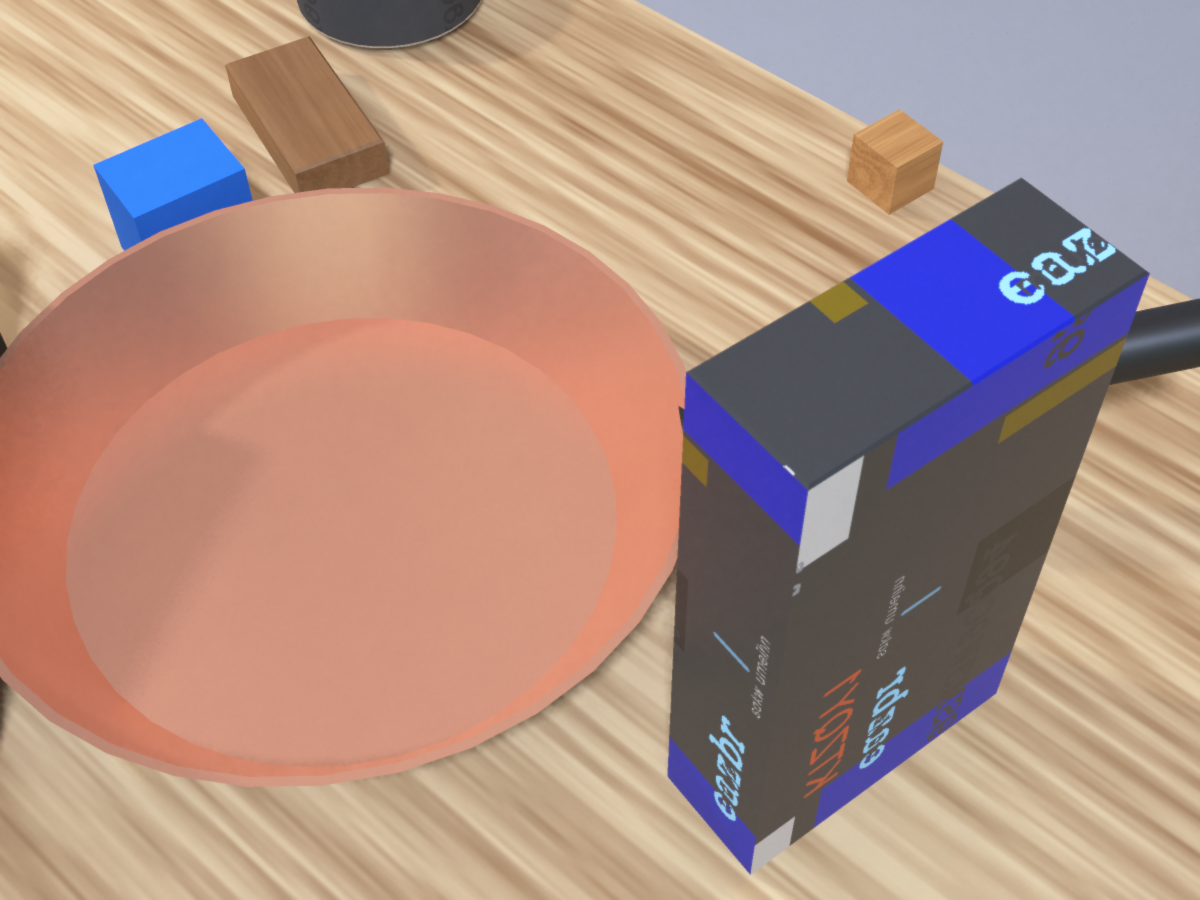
The distance between the lens and the block located at (307, 118) is 26 inches.
Measured from the camera, the pan located at (344, 484) is 22 inches away.
Seen from the camera, the box located at (879, 508) lies at a depth of 14 inches.
In this image, the spot at pixel (144, 206) is behind the spot at pixel (786, 686) by roughly 8 inches.
Checking the spot at pixel (1016, 238) against the spot at pixel (340, 515), the one with less depth is the spot at pixel (1016, 238).
Along the camera's viewing axis, the spot at pixel (462, 668) is 20 inches out.
